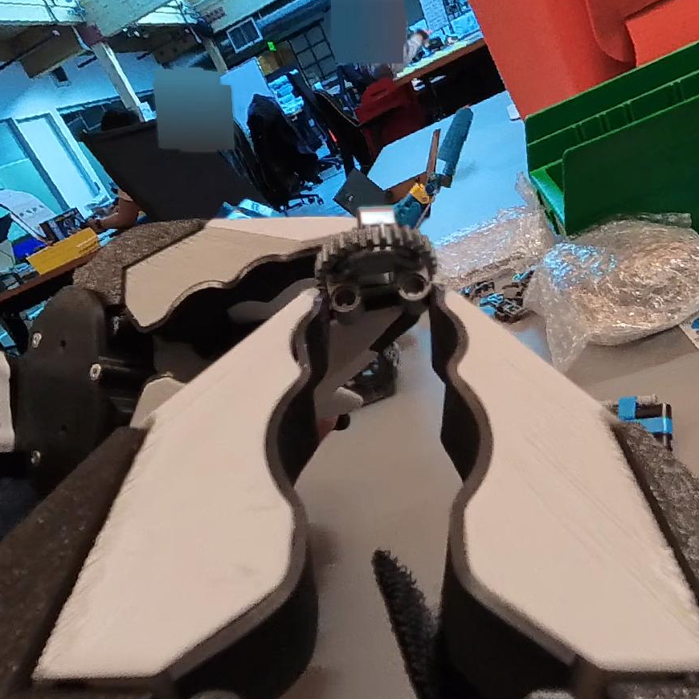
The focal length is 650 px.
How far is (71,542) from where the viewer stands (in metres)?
0.08

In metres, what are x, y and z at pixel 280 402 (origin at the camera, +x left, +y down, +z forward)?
(0.010, 0.008, 0.099)

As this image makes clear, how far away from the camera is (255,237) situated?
0.18 metres

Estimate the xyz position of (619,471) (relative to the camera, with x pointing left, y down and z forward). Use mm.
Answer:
(-36, 16, 83)

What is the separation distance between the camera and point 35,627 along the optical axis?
0.07m

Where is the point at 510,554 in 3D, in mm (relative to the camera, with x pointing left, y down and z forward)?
(-19, 24, 73)

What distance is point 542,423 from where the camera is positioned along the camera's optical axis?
0.09m

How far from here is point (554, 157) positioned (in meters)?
0.62

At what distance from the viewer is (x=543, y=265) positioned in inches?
16.90

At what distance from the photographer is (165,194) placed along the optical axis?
4.082ft

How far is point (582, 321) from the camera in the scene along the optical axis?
363 mm

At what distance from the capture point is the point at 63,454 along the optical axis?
0.22m
